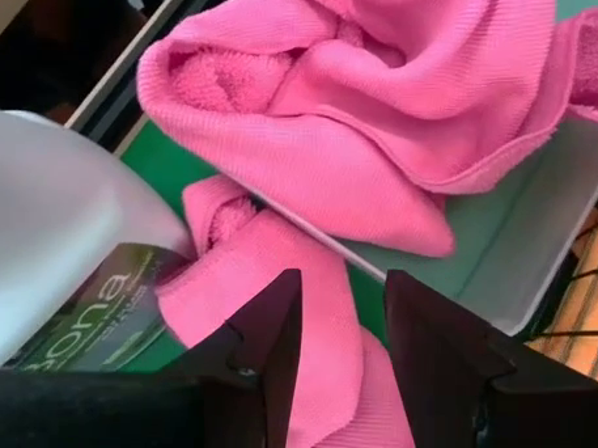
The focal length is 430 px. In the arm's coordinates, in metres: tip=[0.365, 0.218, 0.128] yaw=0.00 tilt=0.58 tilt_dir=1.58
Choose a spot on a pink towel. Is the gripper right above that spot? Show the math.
Pink towel: at (364, 92)
Spot straight below the gripper: (317, 302)
Gap right in the image ≈ 0.022 m
Gap up in the image ≈ 0.093 m
Image right, in the arm's axes = (cos(yaw), sin(yaw)) = (cos(0.00), sin(0.00)) = (1.000, 0.000)
Image up, in the arm's axes = (-sin(yaw), cos(yaw)) = (0.000, 1.000)
Move = gap right · image right + gap up · image up = 0.022 · (1.000, 0.000) + 0.093 · (0.000, 1.000) = (0.022, 0.093) m
Target = tip + move = (0.365, 0.218) + (0.022, 0.093) = (0.387, 0.311) m
Length of the move = √(0.022² + 0.093²) = 0.096 m
Lined up (within 0.02 m)? 0.096 ≥ 0.02, so no
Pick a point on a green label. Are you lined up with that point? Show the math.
Green label: at (106, 325)
Spot straight below the gripper: (317, 302)
Gap right in the image ≈ -0.079 m
Gap up in the image ≈ -0.010 m
Image right, in the arm's axes = (cos(yaw), sin(yaw)) = (cos(0.00), sin(0.00)) = (1.000, 0.000)
Image up, in the arm's axes = (-sin(yaw), cos(yaw)) = (0.000, 1.000)
Move = gap right · image right + gap up · image up = -0.079 · (1.000, 0.000) + (-0.010) · (0.000, 1.000) = (-0.079, -0.010) m
Target = tip + move = (0.365, 0.218) + (-0.079, -0.010) = (0.286, 0.208) m
Length of the move = √((-0.079)² + (-0.010)²) = 0.080 m
Lined up (within 0.02 m)? 0.080 ≥ 0.02, so no
